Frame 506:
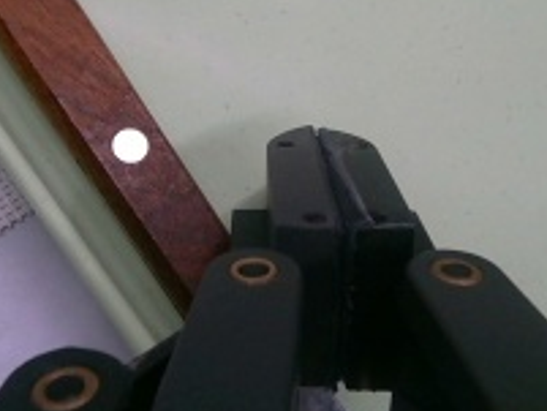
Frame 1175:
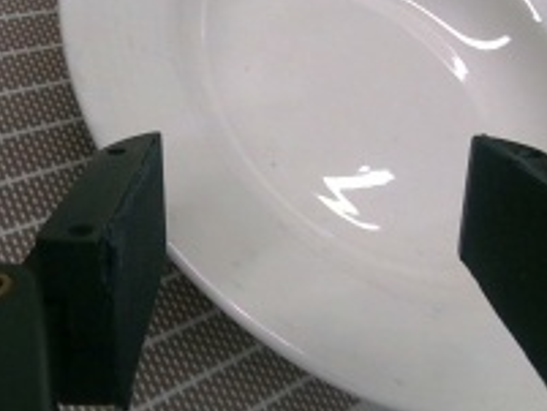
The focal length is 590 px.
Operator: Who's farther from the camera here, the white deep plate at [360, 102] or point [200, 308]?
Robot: white deep plate at [360, 102]
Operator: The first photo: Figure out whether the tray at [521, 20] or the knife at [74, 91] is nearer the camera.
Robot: knife
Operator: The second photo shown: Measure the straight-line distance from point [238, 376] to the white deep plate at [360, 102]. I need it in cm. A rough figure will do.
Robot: 10
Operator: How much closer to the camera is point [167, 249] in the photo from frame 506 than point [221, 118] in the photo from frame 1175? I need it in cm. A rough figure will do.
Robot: 7
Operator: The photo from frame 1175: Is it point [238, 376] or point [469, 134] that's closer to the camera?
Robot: point [238, 376]
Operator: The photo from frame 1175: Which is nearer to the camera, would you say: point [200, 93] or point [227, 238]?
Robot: point [227, 238]
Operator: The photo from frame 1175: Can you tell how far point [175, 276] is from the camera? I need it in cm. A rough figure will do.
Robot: 15
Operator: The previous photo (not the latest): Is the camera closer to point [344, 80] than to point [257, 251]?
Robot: no
